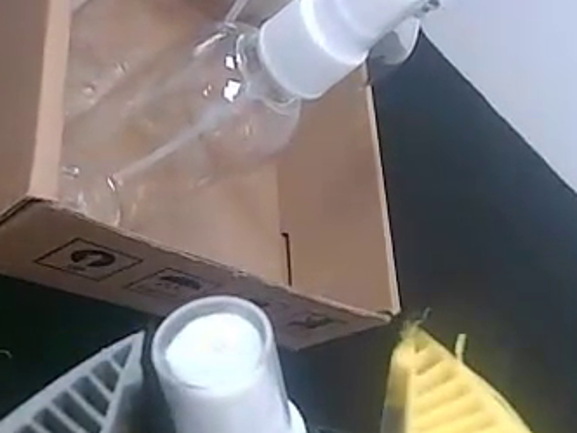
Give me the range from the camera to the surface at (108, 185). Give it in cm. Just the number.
27.6
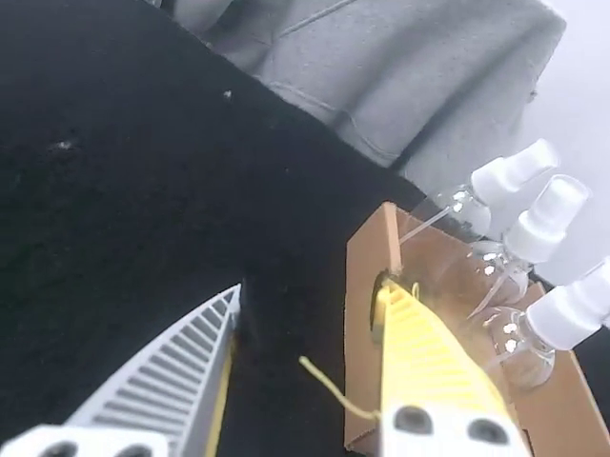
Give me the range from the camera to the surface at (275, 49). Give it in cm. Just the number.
65.6
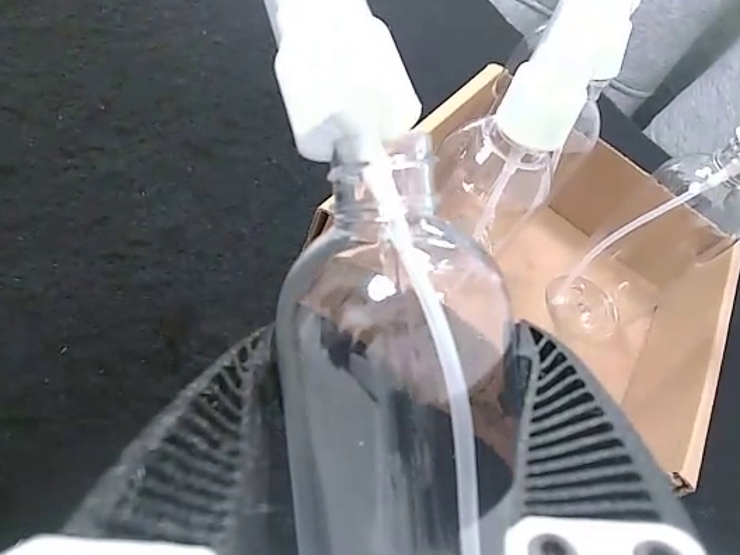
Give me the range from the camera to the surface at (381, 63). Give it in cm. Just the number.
10.3
